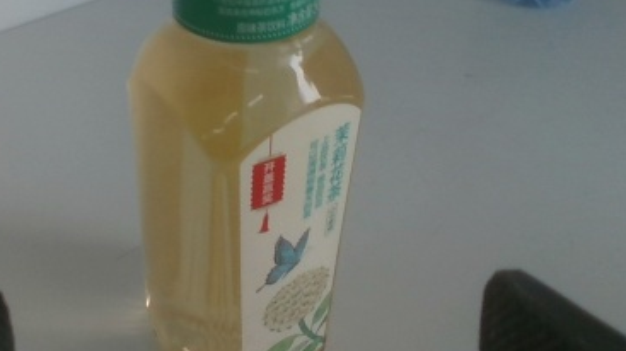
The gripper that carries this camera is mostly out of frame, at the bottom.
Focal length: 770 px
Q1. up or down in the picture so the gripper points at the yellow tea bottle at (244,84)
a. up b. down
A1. a

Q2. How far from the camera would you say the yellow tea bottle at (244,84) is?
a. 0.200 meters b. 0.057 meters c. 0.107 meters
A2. a

